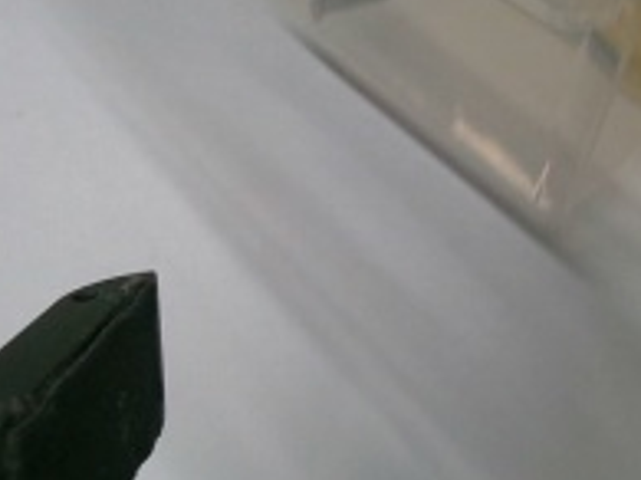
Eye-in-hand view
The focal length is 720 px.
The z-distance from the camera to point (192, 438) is 170 mm.
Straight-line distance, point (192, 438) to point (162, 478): 11 mm.
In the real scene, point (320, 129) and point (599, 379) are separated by 107 mm, point to point.
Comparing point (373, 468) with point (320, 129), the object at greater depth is point (320, 129).
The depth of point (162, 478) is 165 mm.
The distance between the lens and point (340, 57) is 231 mm.
